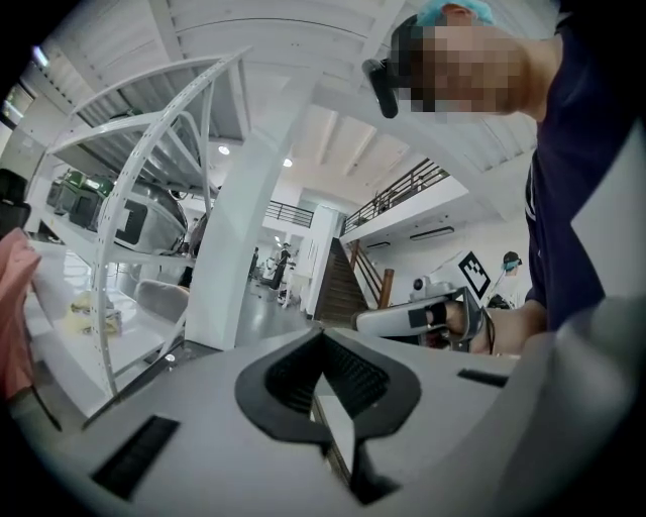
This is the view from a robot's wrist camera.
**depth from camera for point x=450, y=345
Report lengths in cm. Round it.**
14 cm

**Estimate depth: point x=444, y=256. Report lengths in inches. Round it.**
114 in

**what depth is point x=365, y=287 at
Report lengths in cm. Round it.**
411 cm

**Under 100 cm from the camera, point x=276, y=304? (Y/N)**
N

